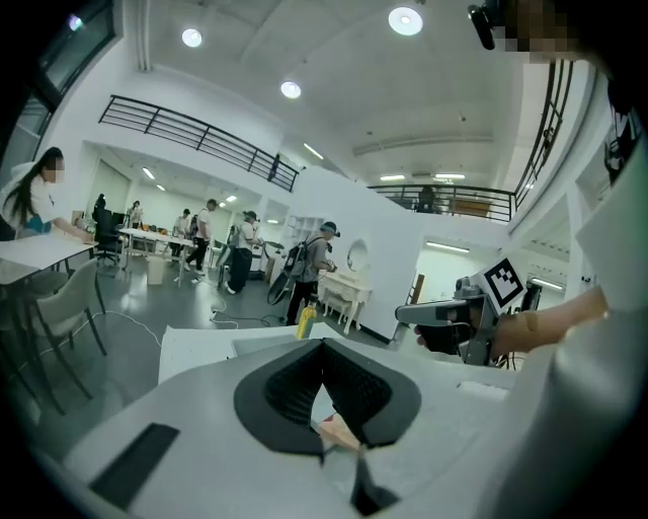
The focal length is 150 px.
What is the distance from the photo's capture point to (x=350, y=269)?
2980mm

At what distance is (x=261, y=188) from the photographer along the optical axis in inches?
165.17

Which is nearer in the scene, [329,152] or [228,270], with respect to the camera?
[228,270]

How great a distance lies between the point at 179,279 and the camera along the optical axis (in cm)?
207.5

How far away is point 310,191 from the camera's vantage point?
4141mm

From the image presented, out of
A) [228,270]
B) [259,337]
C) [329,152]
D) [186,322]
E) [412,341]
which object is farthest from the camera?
[329,152]

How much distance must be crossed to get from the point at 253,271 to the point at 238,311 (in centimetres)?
194.8

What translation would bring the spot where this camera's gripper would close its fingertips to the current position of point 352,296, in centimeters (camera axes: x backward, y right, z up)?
(-229.2, 47.2, -51.3)

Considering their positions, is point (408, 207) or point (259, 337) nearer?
point (259, 337)

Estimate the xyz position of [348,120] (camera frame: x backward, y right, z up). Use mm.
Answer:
(-4423, 949, 5185)

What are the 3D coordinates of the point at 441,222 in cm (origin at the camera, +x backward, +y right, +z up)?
(-324.6, 299.7, 97.8)

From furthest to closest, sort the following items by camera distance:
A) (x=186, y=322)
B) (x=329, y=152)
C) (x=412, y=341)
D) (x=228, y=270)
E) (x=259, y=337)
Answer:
1. (x=329, y=152)
2. (x=228, y=270)
3. (x=412, y=341)
4. (x=186, y=322)
5. (x=259, y=337)

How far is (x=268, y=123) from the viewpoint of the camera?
388.0cm

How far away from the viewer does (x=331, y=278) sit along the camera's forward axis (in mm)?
2666

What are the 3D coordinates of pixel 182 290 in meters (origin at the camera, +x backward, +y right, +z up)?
(-2.001, -2.322, -0.484)

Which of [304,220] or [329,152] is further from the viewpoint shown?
[329,152]

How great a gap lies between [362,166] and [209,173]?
674.4 centimetres

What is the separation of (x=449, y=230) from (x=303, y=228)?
3.79m

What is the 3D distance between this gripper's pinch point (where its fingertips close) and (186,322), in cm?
213.5

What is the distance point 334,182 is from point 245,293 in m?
3.27

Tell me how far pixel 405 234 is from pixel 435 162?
5320mm

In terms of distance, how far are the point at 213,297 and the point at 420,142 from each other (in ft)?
24.80

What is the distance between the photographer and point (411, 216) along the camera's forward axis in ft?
7.80

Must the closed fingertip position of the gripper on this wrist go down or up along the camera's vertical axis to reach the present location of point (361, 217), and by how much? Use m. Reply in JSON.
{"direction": "up", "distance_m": 0.938}

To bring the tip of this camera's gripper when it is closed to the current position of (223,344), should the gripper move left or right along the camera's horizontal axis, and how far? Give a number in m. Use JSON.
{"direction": "left", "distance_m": 0.328}

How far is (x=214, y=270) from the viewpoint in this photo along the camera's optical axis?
361.0 centimetres

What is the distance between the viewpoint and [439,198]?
3469mm
